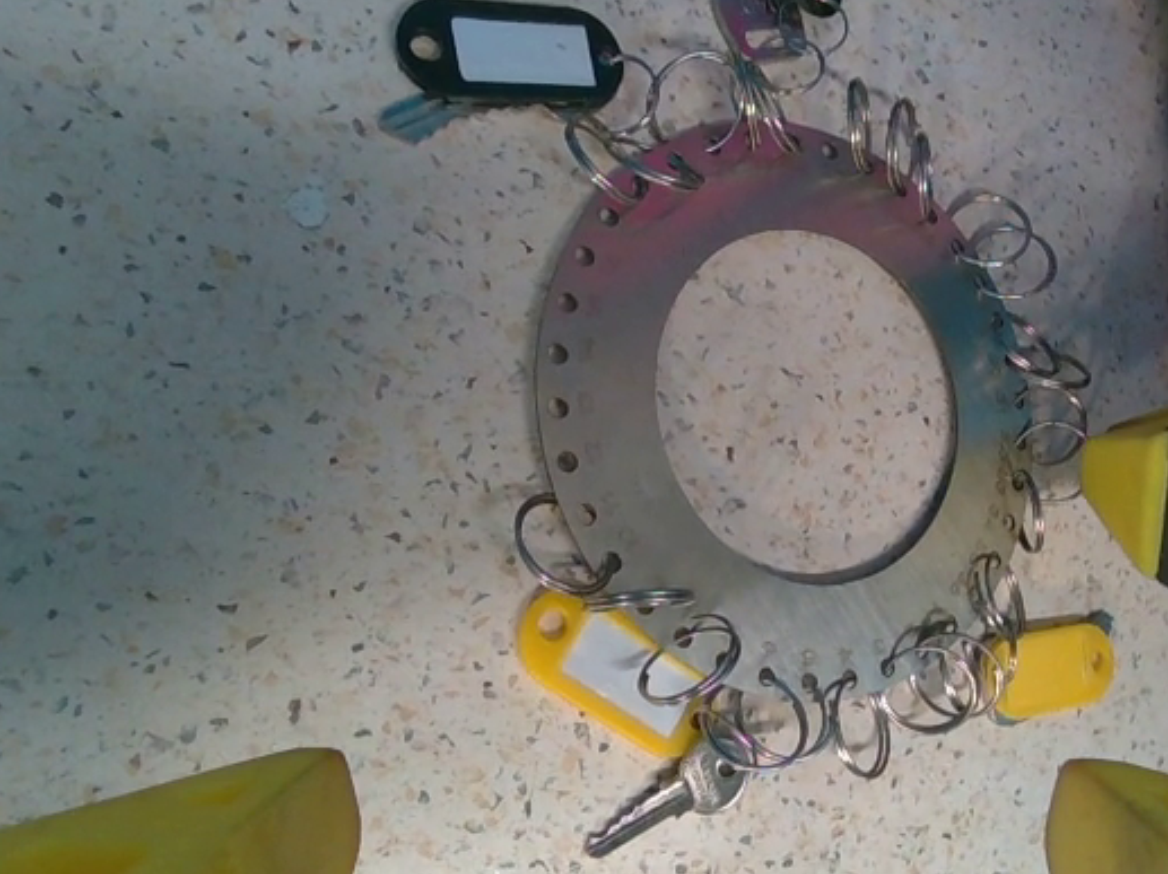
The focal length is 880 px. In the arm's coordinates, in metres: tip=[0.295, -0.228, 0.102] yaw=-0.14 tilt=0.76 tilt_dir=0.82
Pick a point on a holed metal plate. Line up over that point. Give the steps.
Holed metal plate: pixel (626, 265)
Spot straight below the gripper: (482, 707)
Offset right in the picture ≈ 0.028 m
Offset up in the picture ≈ 0.095 m
Picture right, in the arm's axes = (cos(yaw), sin(yaw)) = (cos(-0.14), sin(-0.14)) = (0.990, -0.140)
Picture up, in the arm's axes = (-sin(yaw), cos(yaw)) = (0.140, 0.990)
Move = offset right × picture right + offset up × picture up = 0.028 × (0.990, -0.140) + 0.095 × (0.140, 0.990) = (0.041, 0.090) m
New position = tip + move = (0.295, -0.228) + (0.041, 0.090) = (0.336, -0.138) m
Distance to move = √(0.041² + 0.090²) = 0.099 m
Lined up already (within 0.02 m)? 0.099 ≥ 0.02, so no
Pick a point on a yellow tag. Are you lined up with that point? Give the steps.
Yellow tag: pixel (1067, 660)
Spot straight below the gripper: (482, 707)
Offset right in the picture ≈ 0.159 m
Offset up in the picture ≈ 0.004 m
Picture right, in the arm's axes = (cos(yaw), sin(yaw)) = (cos(-0.14), sin(-0.14)) = (0.990, -0.140)
Picture up, in the arm's axes = (-sin(yaw), cos(yaw)) = (0.140, 0.990)
Move = offset right × picture right + offset up × picture up = 0.159 × (0.990, -0.140) + 0.004 × (0.140, 0.990) = (0.158, -0.018) m
New position = tip + move = (0.295, -0.228) + (0.158, -0.018) = (0.453, -0.246) m
Distance to move = √(0.158² + (-0.018)²) = 0.159 m
Lined up (within 0.02 m)? 0.159 ≥ 0.02, so no
